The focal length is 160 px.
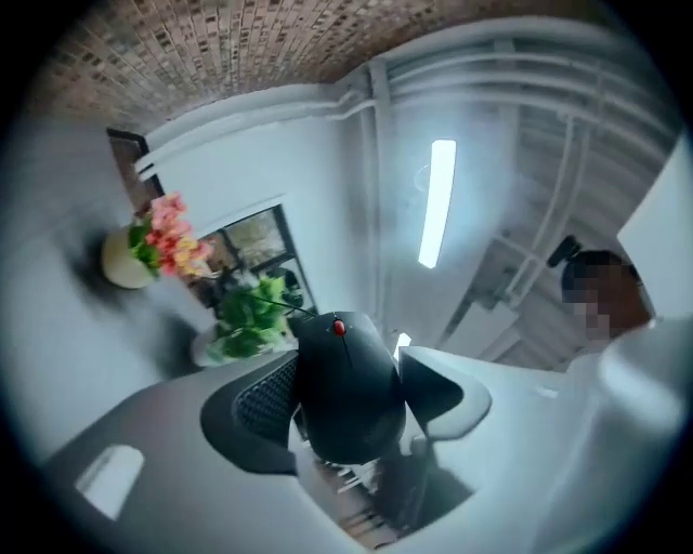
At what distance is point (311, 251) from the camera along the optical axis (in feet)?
8.751

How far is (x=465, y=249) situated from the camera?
1.781 metres

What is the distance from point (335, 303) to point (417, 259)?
2101 mm

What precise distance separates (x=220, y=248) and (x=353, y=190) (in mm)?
2164

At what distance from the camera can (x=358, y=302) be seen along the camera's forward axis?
4310 millimetres

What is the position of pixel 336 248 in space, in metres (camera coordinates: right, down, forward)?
(-0.217, -0.484, 2.920)

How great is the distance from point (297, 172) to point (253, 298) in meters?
2.062

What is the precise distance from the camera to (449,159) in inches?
38.94

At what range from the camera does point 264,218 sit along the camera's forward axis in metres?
2.123

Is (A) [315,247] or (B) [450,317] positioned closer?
(B) [450,317]

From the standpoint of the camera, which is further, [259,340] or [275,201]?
[275,201]

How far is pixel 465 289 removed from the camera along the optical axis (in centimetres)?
169.4

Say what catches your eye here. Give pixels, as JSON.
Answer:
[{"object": "black computer mouse", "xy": [347, 394]}]

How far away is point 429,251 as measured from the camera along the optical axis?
1598 millimetres

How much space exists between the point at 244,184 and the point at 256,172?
0.196 m

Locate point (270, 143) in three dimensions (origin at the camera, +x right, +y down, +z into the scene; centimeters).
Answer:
(-88.8, -150.4, 146.4)

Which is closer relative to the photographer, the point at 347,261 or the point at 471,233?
the point at 471,233

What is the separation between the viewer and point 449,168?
1.028m
